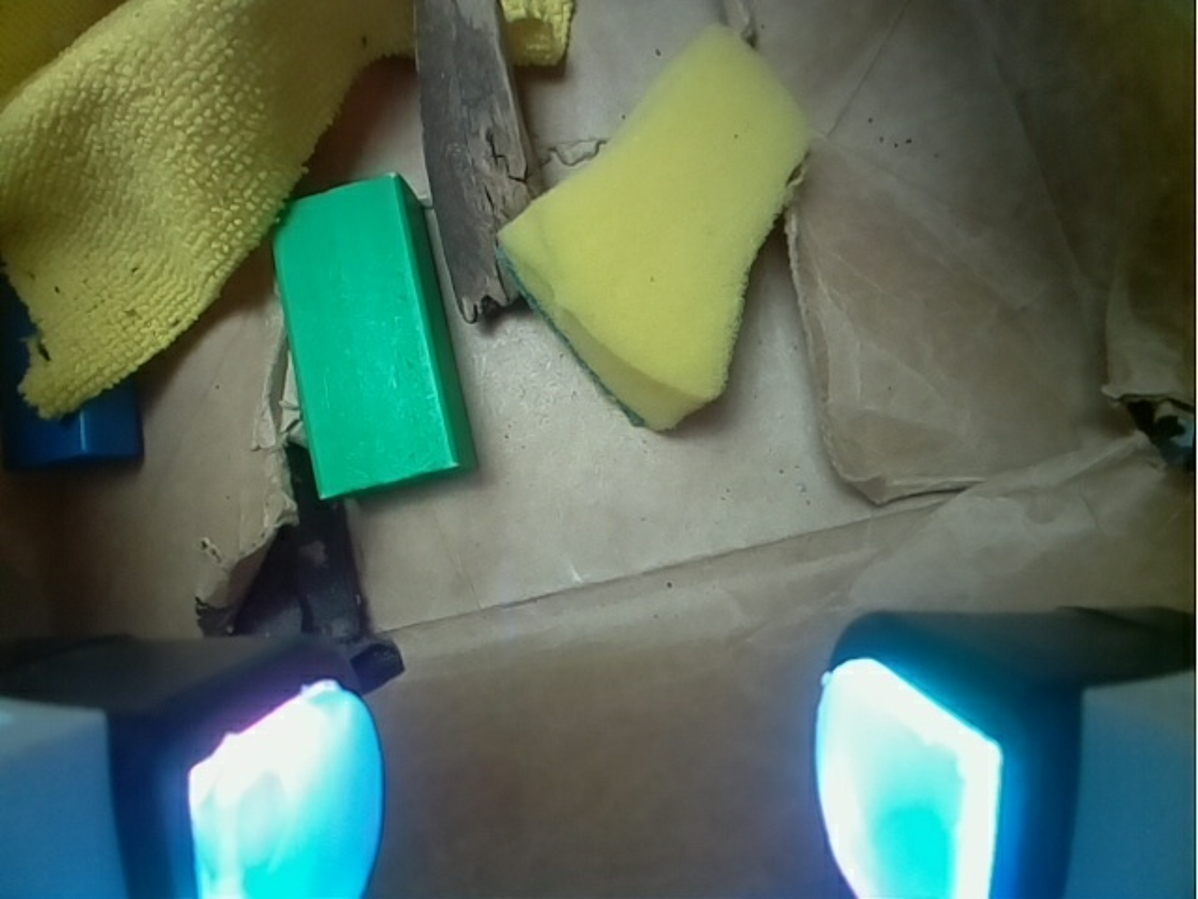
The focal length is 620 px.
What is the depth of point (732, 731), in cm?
11.8
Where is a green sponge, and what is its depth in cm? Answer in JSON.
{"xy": [369, 334], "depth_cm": 11.8}
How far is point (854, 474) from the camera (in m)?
0.113
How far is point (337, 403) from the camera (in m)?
0.118
